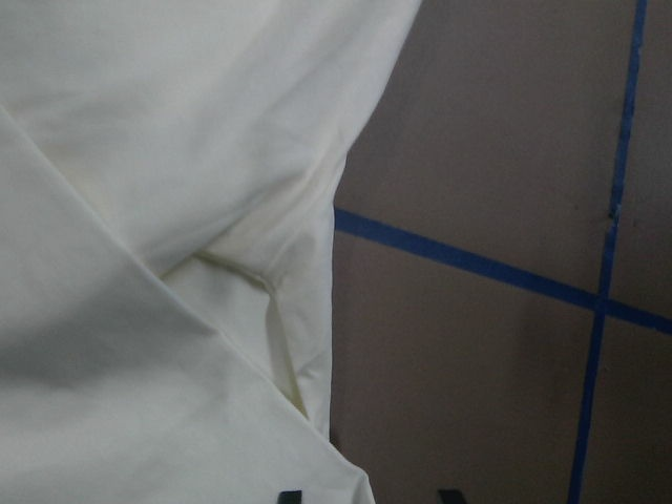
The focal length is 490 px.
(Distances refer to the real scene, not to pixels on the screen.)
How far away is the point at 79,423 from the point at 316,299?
0.327 feet

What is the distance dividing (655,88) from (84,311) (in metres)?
0.372

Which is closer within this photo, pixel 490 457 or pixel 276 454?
pixel 276 454

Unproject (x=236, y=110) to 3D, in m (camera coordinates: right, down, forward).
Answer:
(-0.039, -0.056, 0.191)

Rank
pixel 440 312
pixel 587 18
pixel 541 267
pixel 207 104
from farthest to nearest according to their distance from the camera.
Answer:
pixel 587 18 → pixel 541 267 → pixel 440 312 → pixel 207 104

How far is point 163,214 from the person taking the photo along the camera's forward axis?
0.591 ft

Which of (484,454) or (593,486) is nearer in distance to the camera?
(484,454)

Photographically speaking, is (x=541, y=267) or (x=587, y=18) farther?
(x=587, y=18)

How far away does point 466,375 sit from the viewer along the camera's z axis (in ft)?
0.838

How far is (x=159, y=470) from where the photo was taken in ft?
0.612

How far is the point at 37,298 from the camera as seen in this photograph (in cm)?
16.7

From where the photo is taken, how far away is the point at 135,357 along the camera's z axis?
0.607 feet

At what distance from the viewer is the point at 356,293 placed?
230mm

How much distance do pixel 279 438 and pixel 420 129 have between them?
0.162m

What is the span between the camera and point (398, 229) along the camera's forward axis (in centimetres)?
24.1

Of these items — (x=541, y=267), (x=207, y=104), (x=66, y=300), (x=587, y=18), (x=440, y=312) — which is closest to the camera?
(x=66, y=300)

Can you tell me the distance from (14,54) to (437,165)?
0.187 meters

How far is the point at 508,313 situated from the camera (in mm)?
269

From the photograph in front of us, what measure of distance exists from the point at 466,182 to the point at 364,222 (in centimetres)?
6.6

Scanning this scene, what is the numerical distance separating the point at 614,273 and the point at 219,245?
0.249 m

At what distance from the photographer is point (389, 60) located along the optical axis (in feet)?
0.725

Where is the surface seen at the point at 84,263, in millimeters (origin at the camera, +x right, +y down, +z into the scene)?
(-88, 3, 171)

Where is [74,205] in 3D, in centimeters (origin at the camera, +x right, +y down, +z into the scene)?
(-9.3, -1.8, 17.3)
